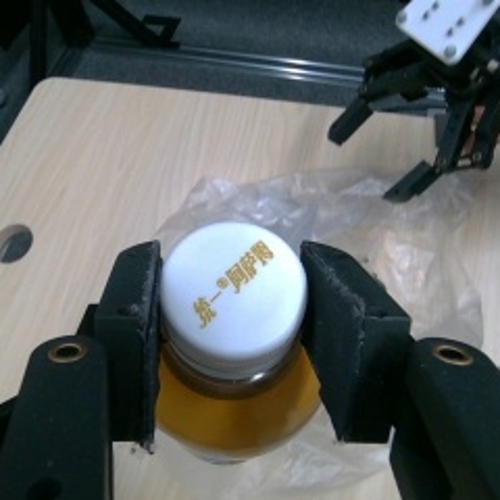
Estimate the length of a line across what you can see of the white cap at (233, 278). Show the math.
Actual size ≈ 3.2 cm
Edge pixels: (233, 223), (233, 378)
Size in the image = 378 - 223 = 155 px
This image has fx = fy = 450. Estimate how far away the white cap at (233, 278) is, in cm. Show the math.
Distance from the camera = focal length * actual size / size in the image = 450 * 3.2 / 155 = 9.3 cm
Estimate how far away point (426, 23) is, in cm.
29.1
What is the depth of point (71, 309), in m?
0.46
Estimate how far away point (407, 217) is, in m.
0.42
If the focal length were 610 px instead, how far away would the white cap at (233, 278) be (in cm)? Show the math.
Distance from the camera = focal length * actual size / size in the image = 610 * 3.2 / 155 = 12.6 cm
